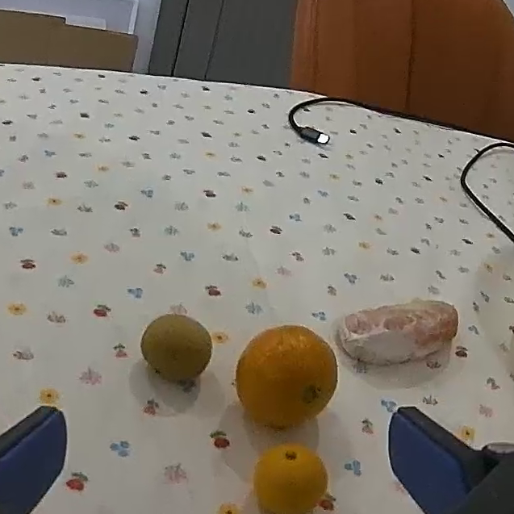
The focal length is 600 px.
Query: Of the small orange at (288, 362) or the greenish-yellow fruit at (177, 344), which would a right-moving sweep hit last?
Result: the small orange
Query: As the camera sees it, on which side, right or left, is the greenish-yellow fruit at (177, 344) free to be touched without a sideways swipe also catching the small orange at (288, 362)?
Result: left
